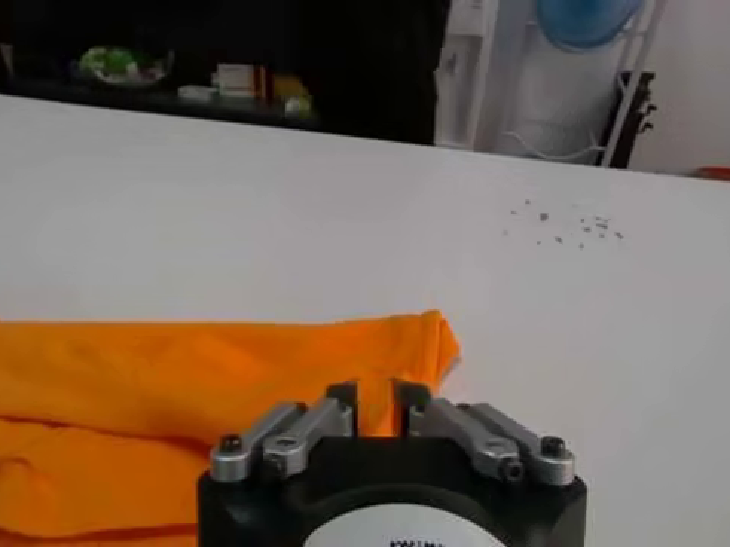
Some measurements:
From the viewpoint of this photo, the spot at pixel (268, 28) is 180 centimetres away.
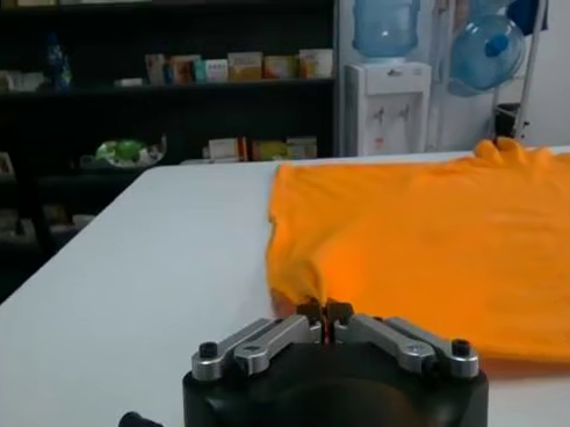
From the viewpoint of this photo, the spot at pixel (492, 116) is 191 centimetres away.
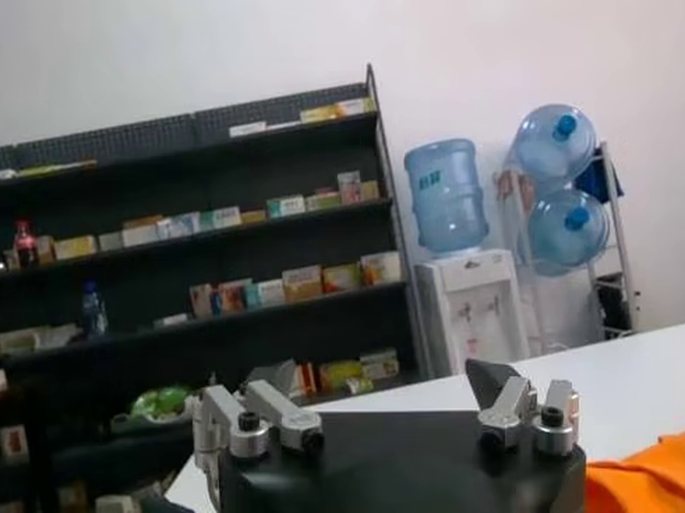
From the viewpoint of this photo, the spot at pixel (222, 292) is 188 centimetres away.
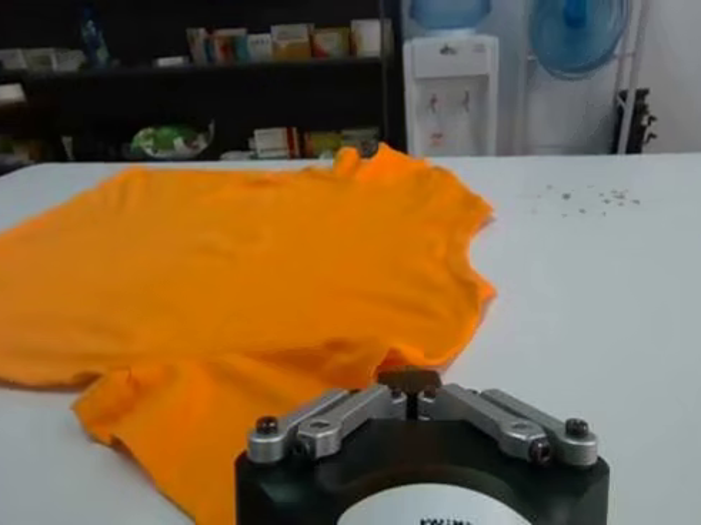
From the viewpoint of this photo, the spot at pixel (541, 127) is 181 centimetres away.
